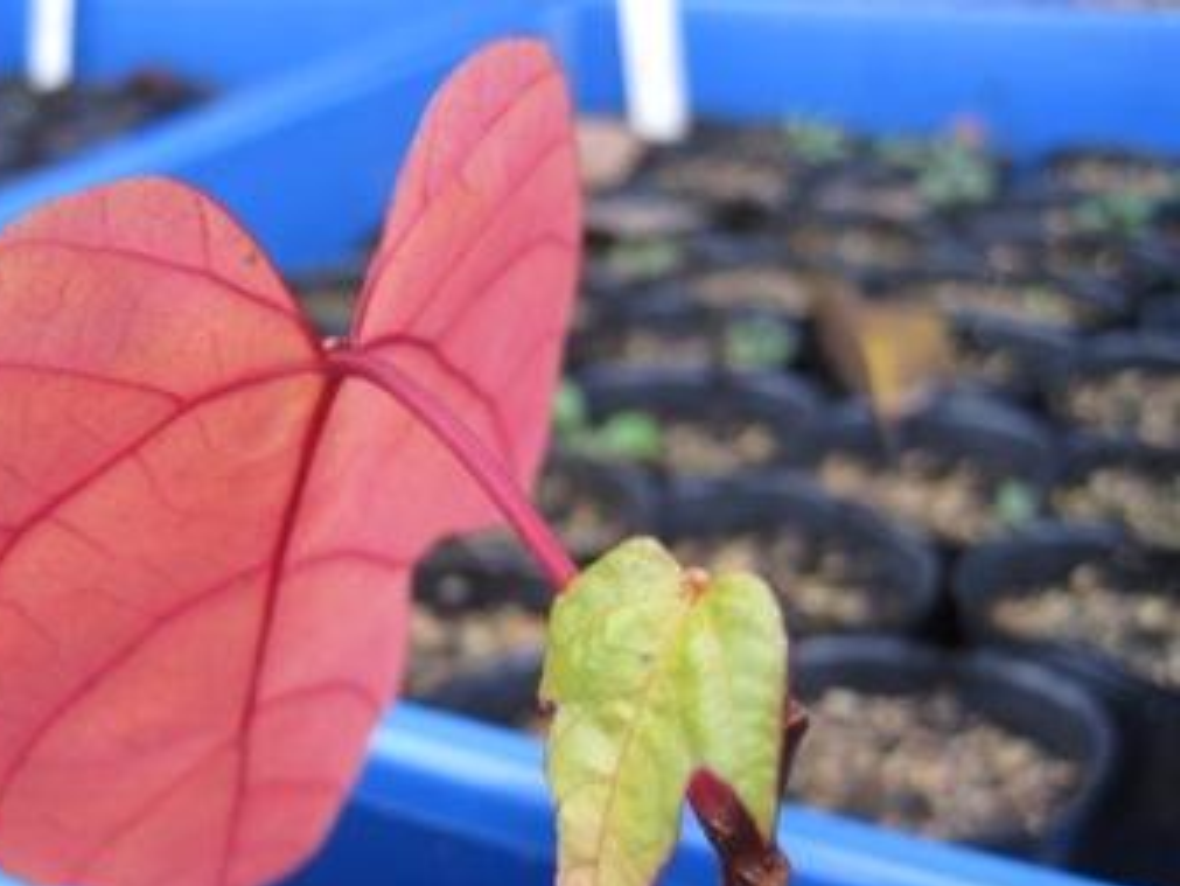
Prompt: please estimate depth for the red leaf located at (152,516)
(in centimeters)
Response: Somewhere near 29.4 cm.

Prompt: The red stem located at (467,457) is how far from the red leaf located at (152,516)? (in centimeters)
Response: Close to 4.2 cm.

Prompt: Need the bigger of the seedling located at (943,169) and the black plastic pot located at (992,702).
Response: I'd go with the black plastic pot.

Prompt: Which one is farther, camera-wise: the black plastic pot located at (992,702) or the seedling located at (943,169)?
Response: The seedling.

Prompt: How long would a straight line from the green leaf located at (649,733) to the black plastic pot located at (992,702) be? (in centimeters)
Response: About 26.9 cm, straight-line.

